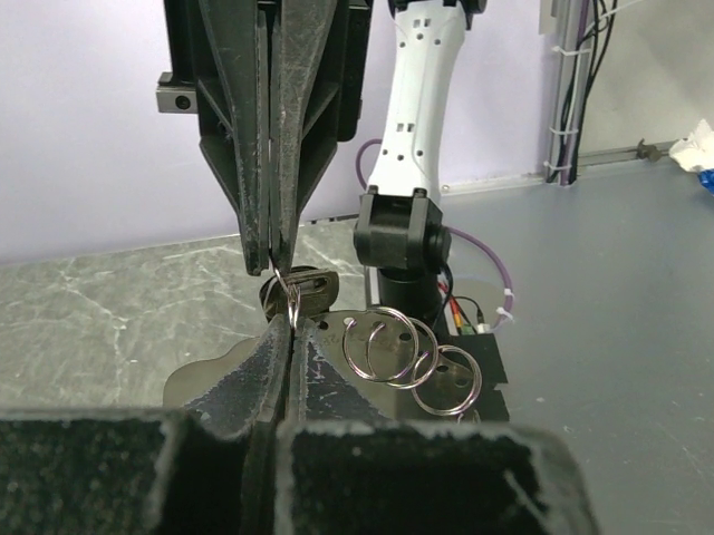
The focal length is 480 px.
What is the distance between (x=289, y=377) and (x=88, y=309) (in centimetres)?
66.0

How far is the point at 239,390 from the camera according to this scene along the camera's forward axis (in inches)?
3.42

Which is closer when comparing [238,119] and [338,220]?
[238,119]

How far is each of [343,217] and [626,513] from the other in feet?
1.850

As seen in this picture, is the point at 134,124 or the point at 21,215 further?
the point at 21,215

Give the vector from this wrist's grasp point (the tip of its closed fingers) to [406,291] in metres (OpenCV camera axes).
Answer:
(0.067, 0.005, 0.336)

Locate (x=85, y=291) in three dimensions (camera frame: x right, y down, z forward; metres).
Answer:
(-0.403, 0.035, 0.681)

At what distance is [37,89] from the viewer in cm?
66.3

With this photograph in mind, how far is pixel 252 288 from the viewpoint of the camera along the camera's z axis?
63.4 cm

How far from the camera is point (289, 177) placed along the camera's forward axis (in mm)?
127

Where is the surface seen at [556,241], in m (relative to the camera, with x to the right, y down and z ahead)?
(0.250, -0.033, 0.629)

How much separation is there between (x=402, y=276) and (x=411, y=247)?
0.152 ft

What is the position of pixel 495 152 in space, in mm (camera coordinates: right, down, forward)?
(211, -177, 757)

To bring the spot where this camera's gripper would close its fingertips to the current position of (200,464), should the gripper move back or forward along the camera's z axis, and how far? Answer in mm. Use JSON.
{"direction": "back", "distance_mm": 109}

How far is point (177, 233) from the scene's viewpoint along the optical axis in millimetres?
816

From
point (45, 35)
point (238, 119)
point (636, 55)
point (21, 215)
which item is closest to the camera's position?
point (238, 119)

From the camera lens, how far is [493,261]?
1.999 ft

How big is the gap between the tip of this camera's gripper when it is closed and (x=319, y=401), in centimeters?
6.6

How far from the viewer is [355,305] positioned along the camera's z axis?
58.2 centimetres

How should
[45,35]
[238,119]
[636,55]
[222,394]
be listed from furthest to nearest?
1. [636,55]
2. [45,35]
3. [238,119]
4. [222,394]

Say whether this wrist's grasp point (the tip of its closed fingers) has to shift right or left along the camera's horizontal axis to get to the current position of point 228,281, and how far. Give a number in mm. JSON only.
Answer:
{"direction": "left", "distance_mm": 160}

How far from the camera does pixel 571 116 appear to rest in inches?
27.11

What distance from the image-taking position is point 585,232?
2.087ft

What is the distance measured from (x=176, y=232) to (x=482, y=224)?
19.79 inches

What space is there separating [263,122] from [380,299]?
400 millimetres

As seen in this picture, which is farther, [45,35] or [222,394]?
[45,35]

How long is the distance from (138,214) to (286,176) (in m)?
0.755
